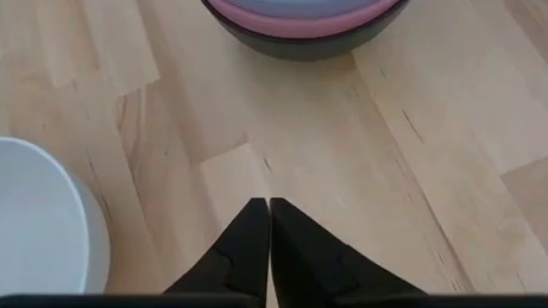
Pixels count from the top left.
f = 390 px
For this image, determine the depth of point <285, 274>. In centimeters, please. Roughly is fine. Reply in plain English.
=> The z-distance from the camera to point <285, 274> is 9 cm.
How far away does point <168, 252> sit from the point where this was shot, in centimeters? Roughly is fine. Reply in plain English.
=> Point <168, 252> has a depth from the camera of 26 cm.
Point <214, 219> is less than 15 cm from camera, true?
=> no
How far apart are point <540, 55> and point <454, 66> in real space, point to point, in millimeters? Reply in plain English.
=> From point <540, 55> to point <454, 66> it is 53 mm.
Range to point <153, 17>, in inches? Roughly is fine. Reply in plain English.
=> The camera is separated from point <153, 17> by 12 in.
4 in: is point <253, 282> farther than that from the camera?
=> no
